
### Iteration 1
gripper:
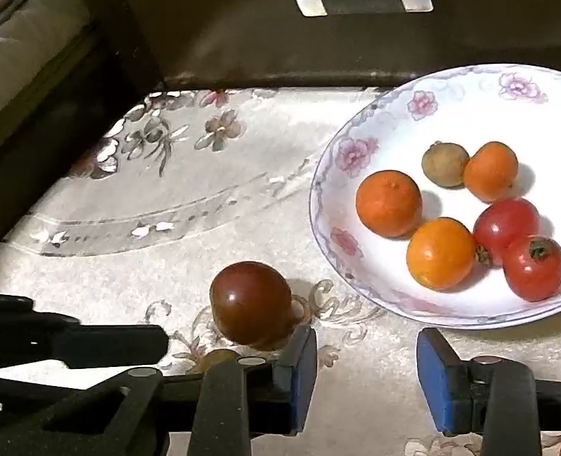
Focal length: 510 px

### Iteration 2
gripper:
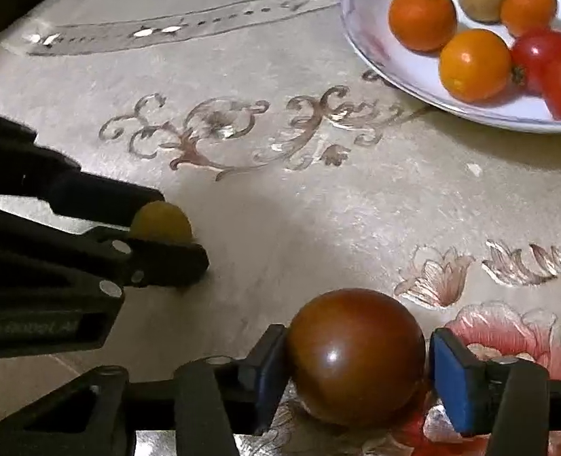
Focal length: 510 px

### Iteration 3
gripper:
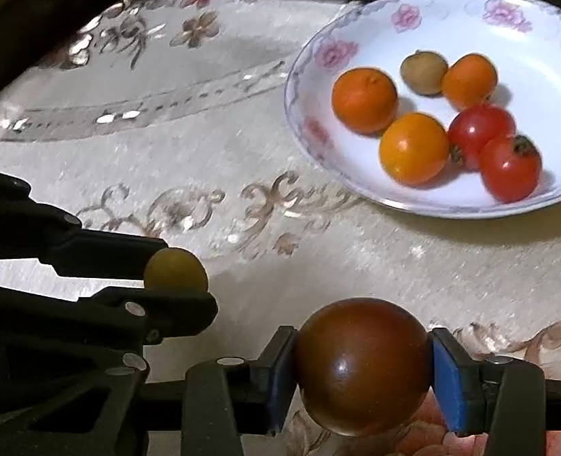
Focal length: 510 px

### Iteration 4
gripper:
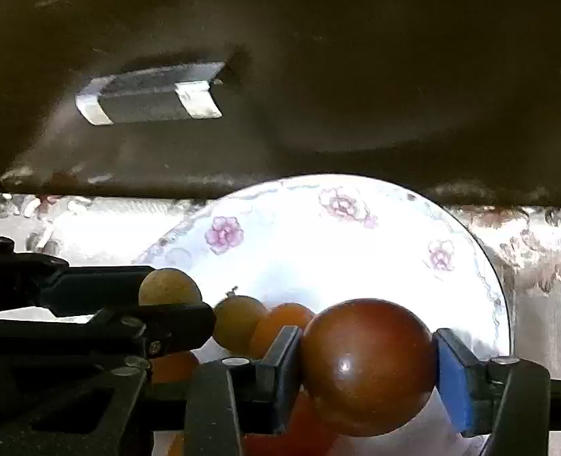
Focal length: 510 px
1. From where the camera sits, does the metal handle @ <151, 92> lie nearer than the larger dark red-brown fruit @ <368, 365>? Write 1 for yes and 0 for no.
0
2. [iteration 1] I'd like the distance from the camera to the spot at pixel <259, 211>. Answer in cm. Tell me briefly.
I'd estimate 32.6 cm.
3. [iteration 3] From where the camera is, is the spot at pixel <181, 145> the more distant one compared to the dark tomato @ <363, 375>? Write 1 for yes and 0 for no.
1
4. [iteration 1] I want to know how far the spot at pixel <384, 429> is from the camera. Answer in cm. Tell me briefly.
Depth: 20.7 cm.
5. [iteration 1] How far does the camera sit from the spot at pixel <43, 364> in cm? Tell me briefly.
Somewhere near 30.1 cm.
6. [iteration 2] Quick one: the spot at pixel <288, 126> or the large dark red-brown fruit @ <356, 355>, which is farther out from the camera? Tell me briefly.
The spot at pixel <288, 126>.
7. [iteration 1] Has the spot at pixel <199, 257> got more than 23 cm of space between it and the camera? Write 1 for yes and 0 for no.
1
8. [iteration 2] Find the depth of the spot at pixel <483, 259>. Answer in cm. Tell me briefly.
The camera is 17.6 cm from the spot at pixel <483, 259>.
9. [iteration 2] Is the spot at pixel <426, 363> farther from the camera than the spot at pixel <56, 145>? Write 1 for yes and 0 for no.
0
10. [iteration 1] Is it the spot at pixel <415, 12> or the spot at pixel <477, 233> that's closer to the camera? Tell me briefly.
That would be the spot at pixel <477, 233>.
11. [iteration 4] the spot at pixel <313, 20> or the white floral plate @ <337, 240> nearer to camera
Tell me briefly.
The spot at pixel <313, 20> is in front.
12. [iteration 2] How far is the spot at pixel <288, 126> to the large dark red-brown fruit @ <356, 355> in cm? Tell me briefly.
My estimate is 14.4 cm.
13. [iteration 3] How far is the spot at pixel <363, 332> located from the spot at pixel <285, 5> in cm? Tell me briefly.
I get 30.6 cm.
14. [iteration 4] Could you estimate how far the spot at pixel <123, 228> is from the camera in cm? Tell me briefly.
Its depth is about 31.2 cm.
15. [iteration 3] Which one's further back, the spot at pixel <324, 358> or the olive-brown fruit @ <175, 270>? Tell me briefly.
The olive-brown fruit @ <175, 270> lies farther out.
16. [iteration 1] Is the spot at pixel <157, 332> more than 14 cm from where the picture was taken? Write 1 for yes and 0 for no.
1
